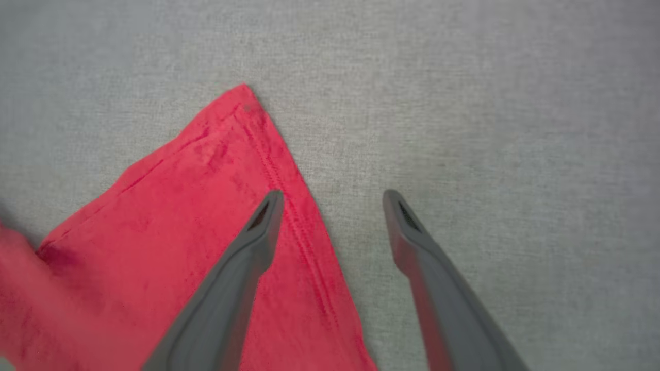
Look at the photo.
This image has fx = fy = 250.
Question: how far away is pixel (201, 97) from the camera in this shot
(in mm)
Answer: ~180 millimeters

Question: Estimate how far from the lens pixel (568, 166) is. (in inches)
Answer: ~5.4 inches

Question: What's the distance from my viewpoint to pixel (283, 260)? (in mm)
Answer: ~154 millimeters

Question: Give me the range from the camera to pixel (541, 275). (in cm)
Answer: ~13.3 centimeters

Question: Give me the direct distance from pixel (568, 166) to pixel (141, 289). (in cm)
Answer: ~27.9 centimeters

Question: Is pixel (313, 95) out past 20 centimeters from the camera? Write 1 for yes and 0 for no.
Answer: 0

